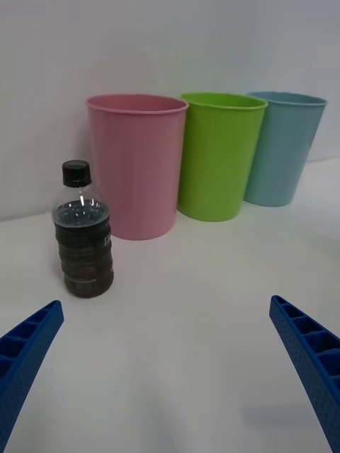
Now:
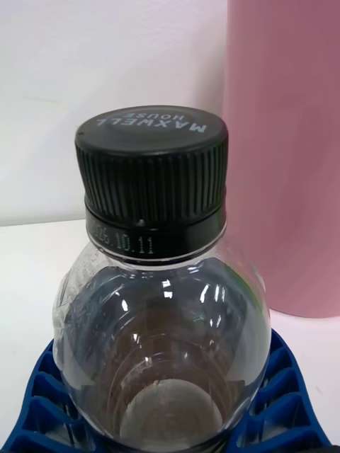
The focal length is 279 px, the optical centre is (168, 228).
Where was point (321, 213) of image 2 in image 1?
[136, 190]
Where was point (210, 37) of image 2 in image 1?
[82, 116]
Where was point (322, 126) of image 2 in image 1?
[127, 159]
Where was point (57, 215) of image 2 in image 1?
out of view
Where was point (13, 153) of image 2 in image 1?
out of view
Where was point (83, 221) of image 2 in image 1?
[15, 220]
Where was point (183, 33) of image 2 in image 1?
[68, 115]
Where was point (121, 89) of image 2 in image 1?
[36, 141]
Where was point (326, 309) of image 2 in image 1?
[151, 233]
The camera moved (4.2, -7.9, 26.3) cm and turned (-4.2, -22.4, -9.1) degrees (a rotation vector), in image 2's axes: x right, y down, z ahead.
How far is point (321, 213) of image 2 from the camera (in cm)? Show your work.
Match in image 1: (136, 190)
Lens distortion: small
Without the rotation = (136, 190) rotated by (4.2, 22.4, 9.1) degrees = (256, 171)
Disparity in x = 256 − 321 = -65 px
Pixels from centre = 256 − 168 = 88 px
Depth = (focal length × move right − pixels from centre × move ahead) / disparity = (279 × 4.2 − 88 × 26.3) / (-65) = (1171.8 − 2314.4) / (-65) = -1142.6 / (-65) = 17.6 cm
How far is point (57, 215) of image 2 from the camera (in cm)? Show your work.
Match in image 1: out of view, so can't triangulate
Depth ≈ 34.5 cm
